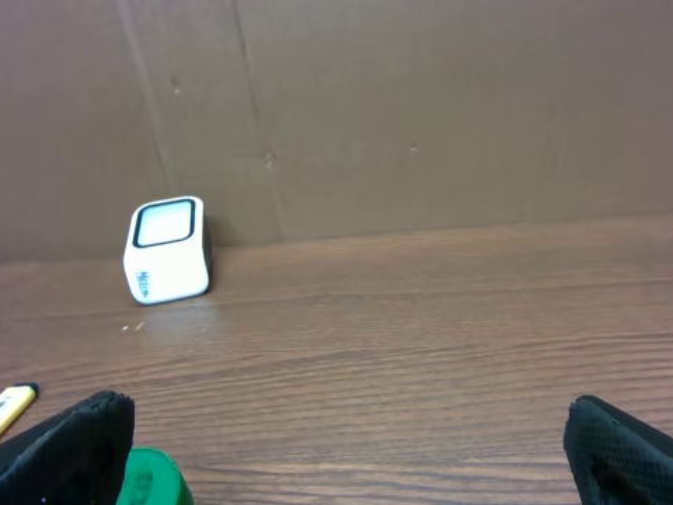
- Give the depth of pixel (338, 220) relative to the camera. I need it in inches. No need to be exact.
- roughly 25 in
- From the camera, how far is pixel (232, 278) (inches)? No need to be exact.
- roughly 22 in
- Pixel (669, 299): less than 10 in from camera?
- no
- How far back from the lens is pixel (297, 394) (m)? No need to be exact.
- roughly 0.37 m
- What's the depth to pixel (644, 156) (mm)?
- roughly 546 mm
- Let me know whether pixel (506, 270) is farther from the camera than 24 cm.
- yes
